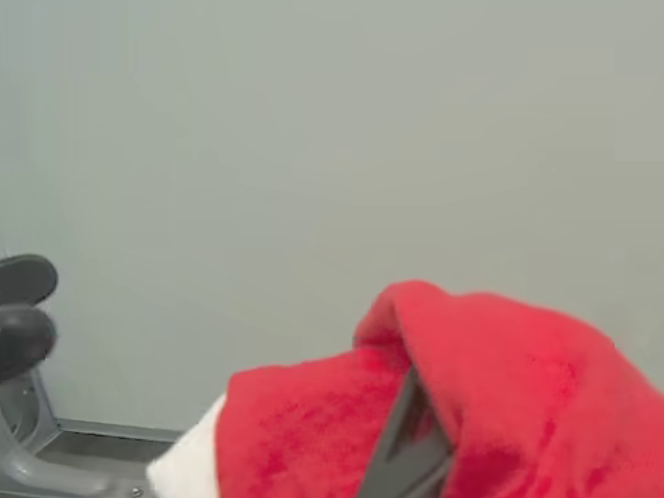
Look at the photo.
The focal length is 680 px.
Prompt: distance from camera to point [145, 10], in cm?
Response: 71.8 centimetres.

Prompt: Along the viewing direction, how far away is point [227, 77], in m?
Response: 0.715 metres.

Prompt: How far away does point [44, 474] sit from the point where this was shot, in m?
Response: 0.851 metres.

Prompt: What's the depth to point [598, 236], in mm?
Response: 639 millimetres.

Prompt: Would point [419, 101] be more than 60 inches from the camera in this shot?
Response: No.

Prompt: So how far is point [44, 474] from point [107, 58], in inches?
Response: 19.4 inches.

